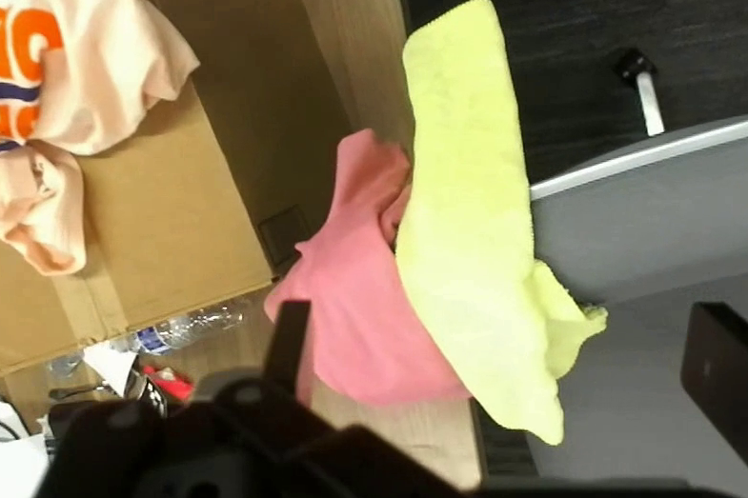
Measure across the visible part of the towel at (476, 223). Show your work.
Physical span ≈ 26.9 cm
Endpoints: (408, 38), (557, 443)
Apparent span = √((557 − 408)² + (443 − 38)²) = 432 px
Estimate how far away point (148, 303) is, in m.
0.588
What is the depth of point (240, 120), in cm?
56.5
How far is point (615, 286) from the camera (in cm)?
39.2
